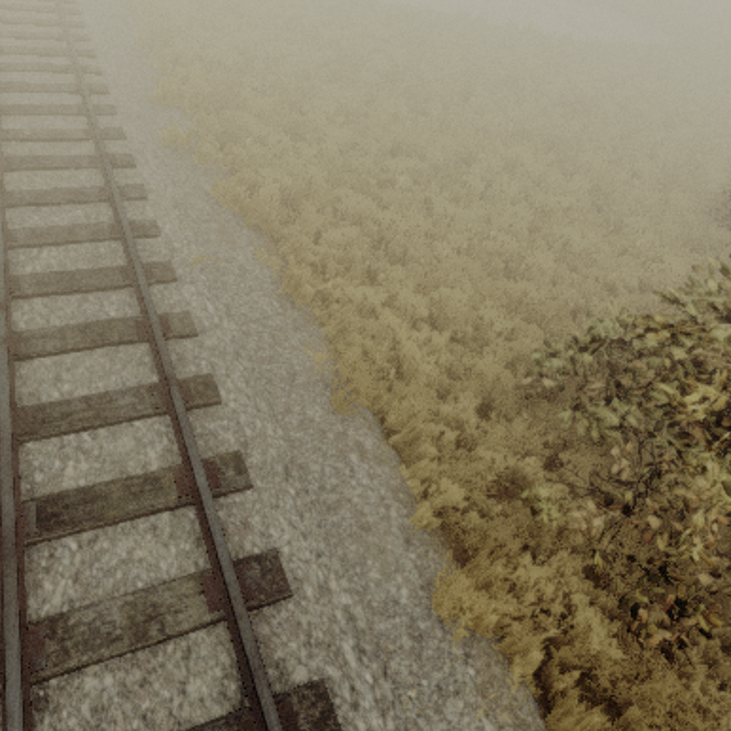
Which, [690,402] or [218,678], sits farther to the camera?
[690,402]

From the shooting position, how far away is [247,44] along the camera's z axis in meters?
14.9

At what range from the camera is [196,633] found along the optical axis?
4854 mm

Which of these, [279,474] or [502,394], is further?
[502,394]

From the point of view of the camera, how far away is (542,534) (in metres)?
6.76

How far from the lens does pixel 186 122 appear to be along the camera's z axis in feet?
37.2

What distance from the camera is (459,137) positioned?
13.9m

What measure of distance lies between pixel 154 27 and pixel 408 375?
12369 mm

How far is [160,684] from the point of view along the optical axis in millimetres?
4573

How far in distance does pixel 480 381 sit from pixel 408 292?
1.59 m

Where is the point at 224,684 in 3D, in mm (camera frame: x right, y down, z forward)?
(-1044, 2252, 4688)

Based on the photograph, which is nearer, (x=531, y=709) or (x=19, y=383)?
(x=531, y=709)

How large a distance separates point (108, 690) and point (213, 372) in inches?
122

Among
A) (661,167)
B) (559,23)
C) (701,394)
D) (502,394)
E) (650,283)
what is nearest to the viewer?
(701,394)

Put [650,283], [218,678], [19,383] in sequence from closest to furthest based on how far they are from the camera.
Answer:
1. [218,678]
2. [19,383]
3. [650,283]

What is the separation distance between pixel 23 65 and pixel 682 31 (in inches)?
1377

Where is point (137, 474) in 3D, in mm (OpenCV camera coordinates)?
(-2088, 955, 5544)

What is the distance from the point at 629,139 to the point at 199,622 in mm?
17043

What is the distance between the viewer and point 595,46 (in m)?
23.8

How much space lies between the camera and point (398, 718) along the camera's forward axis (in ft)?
16.3

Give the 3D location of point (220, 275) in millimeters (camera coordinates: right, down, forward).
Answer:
(-2003, -1261, 8080)

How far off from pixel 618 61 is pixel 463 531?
2282cm

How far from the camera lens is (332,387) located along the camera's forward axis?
6942 mm
